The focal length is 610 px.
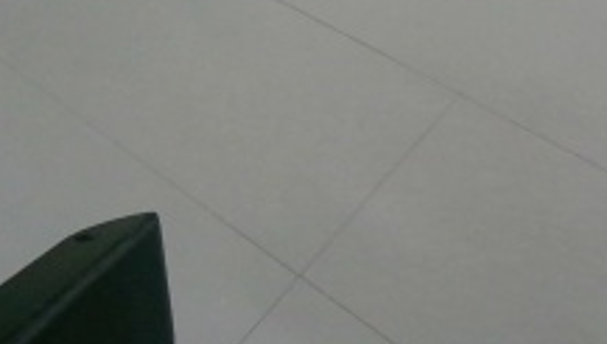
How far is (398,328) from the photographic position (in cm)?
18.8

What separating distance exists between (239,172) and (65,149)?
0.233 ft

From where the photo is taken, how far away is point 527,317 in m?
0.180

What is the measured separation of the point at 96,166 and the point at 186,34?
7.0 cm

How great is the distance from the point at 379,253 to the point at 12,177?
0.144 m

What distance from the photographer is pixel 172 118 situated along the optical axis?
0.827 ft

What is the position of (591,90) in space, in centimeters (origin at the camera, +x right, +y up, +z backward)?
(11.0, 3.2, -22.0)

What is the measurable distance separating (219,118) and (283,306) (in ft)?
0.275

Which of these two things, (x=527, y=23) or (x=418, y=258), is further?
(x=527, y=23)

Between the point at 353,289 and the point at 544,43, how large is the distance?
12.8cm

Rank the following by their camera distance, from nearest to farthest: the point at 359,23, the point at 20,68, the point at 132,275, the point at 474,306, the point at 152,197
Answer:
the point at 132,275 → the point at 474,306 → the point at 152,197 → the point at 359,23 → the point at 20,68

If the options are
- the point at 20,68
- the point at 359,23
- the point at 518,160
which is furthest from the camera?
the point at 20,68

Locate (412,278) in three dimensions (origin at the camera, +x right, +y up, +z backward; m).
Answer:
(0.036, -0.035, -0.195)

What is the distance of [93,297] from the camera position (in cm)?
7.6

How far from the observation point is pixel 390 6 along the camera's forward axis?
264mm

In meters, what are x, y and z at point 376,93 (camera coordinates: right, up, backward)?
(0.029, 0.031, -0.240)

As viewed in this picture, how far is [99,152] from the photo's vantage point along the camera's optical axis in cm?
25.0

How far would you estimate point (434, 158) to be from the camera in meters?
0.219

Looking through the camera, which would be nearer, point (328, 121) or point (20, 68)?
point (328, 121)

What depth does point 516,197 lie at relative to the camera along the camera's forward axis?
0.203 m

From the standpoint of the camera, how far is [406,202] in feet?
0.692

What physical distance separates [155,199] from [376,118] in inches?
3.40
